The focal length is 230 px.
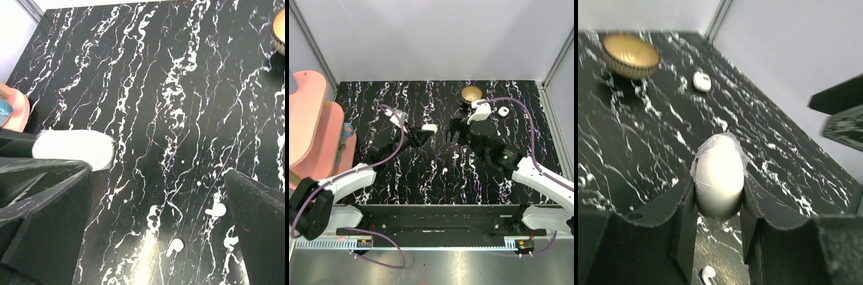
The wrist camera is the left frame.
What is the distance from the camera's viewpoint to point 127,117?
49.3 centimetres

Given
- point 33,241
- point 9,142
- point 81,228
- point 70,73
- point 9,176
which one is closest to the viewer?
point 33,241

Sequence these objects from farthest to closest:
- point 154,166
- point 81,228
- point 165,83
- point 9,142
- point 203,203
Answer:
1. point 165,83
2. point 154,166
3. point 203,203
4. point 9,142
5. point 81,228

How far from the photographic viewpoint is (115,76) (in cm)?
55.2

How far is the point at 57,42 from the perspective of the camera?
683 millimetres

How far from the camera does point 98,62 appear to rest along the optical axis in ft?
1.94

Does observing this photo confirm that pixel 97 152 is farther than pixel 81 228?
Yes

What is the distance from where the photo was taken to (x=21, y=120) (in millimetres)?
566

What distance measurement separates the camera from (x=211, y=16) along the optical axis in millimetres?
520

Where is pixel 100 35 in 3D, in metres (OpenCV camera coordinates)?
(-0.110, -0.283, 0.628)

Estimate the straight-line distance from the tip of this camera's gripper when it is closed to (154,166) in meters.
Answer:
0.28

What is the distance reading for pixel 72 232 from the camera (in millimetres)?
119

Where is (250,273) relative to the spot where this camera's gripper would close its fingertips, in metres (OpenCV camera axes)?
(0.042, 0.042, -0.043)

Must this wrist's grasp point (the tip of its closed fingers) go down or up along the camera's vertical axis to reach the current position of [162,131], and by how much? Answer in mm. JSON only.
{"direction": "up", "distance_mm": 42}

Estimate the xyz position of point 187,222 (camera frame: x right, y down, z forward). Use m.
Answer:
(0.074, 0.131, 0.371)

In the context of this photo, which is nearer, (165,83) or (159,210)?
(159,210)

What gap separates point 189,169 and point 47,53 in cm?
53.8

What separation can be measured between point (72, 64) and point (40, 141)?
45.9cm

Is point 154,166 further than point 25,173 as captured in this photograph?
Yes

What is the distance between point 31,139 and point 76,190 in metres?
0.12

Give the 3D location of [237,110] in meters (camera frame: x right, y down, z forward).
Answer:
(0.174, -0.059, 0.413)

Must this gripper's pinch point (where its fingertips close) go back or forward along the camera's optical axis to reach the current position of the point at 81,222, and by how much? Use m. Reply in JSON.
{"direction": "back", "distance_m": 0.018}

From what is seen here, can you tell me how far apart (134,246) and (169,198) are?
9.9 centimetres

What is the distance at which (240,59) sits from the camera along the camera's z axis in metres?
0.45

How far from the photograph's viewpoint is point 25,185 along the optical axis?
195 mm

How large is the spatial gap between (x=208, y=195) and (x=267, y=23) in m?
0.38

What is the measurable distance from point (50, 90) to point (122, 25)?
24.9 centimetres
